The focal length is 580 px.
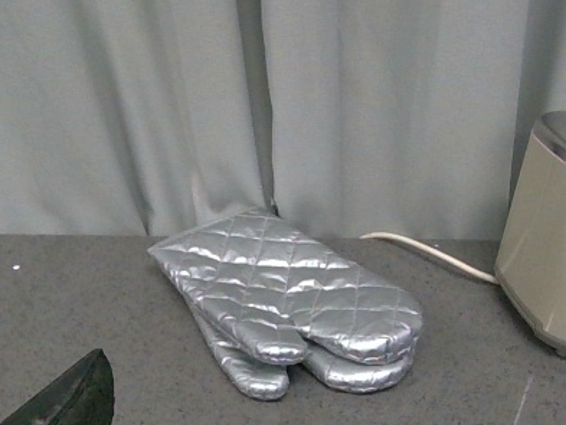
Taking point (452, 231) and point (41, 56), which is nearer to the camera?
point (41, 56)

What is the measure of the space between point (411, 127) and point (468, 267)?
0.162 m

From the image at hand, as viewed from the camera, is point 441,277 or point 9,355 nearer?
point 9,355

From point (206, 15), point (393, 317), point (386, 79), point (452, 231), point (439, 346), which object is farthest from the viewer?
point (452, 231)

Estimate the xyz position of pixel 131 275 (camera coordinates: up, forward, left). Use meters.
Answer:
(-0.067, 0.606, 0.159)

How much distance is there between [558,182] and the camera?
46.9cm

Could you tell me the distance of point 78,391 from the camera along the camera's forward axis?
83 millimetres

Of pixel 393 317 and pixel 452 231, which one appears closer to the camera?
pixel 393 317

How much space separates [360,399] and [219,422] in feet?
0.376

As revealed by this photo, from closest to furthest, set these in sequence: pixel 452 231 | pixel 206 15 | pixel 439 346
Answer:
pixel 439 346
pixel 206 15
pixel 452 231

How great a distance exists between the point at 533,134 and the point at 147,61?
1.232ft

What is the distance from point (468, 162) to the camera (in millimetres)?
624

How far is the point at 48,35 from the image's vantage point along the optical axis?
1.860 feet

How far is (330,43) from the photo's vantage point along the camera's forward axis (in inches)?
22.16

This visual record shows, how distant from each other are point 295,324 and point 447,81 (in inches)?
11.40

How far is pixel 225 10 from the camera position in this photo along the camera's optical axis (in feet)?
1.803

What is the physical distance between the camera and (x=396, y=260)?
0.640 m

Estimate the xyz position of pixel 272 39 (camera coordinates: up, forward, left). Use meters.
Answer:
(0.161, 0.553, 0.009)

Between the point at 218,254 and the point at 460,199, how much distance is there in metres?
0.280

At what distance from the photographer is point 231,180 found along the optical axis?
643mm

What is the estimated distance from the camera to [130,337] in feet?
1.704

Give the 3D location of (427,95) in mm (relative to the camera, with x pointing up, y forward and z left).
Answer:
(118, 594, -147)

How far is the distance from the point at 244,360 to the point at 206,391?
0.039m
